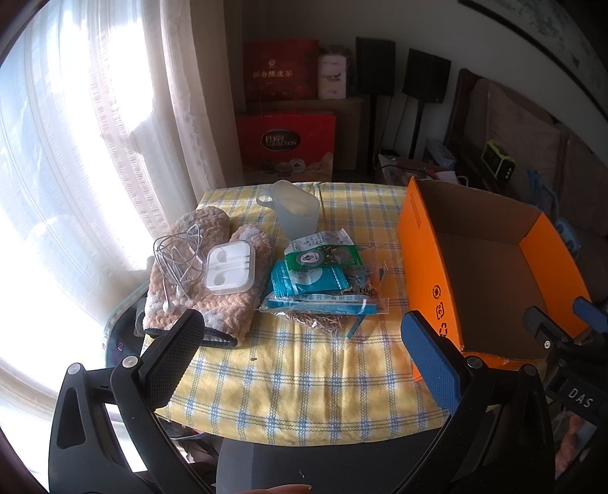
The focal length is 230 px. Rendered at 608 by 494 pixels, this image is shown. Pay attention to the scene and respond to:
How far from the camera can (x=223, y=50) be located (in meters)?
0.368

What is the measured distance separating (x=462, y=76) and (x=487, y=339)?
115.4cm

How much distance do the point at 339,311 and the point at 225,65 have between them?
0.552 meters

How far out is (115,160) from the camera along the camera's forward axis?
0.310 metres

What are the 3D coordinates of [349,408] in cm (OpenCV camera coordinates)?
(4.5, 15.4, 18.0)

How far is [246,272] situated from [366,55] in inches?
30.97

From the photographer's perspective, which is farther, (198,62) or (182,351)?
(198,62)

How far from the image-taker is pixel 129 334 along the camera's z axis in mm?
407

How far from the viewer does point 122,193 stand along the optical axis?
1.180ft

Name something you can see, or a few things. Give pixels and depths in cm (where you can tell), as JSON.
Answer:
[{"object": "white case", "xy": [229, 271], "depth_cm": 25.5}, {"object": "clear cup", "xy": [295, 211]}, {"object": "checked worktop", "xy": [304, 372], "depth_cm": 20.9}]

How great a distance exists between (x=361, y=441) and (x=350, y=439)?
13 millimetres

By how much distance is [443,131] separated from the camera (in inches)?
36.61

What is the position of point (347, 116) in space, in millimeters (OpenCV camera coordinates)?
(145, -411, 663)

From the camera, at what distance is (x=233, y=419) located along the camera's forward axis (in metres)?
0.173

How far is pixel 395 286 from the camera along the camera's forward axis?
10.89 inches

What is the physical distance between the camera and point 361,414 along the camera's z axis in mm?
174

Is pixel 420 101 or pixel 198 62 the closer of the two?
pixel 198 62

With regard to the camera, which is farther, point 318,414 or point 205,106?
point 205,106
